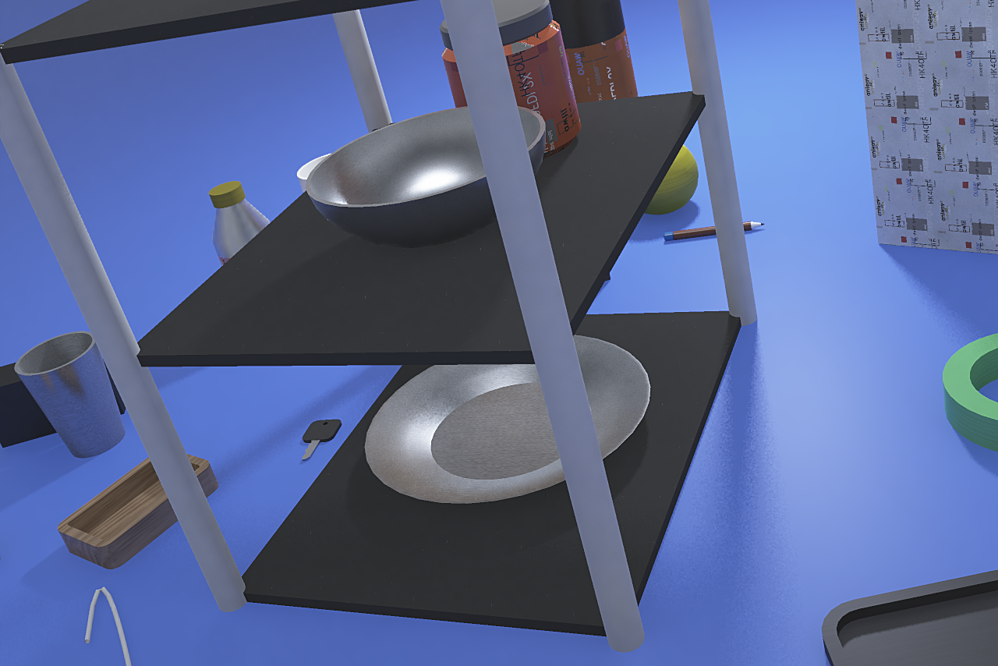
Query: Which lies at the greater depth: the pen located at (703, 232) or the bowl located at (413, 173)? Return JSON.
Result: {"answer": "pen"}
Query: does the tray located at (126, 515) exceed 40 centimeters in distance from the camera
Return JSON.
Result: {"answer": true}
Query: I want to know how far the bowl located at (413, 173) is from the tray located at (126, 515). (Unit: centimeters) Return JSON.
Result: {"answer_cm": 34.7}
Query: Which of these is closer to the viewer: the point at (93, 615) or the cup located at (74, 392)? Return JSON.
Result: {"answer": "point at (93, 615)"}
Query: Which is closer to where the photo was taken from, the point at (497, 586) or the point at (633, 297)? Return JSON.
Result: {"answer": "point at (497, 586)"}
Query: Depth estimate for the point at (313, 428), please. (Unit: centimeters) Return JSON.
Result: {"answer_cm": 93.3}
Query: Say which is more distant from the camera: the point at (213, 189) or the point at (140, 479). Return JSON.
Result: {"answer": "point at (213, 189)"}
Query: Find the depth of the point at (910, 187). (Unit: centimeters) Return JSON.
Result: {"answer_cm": 93.5}
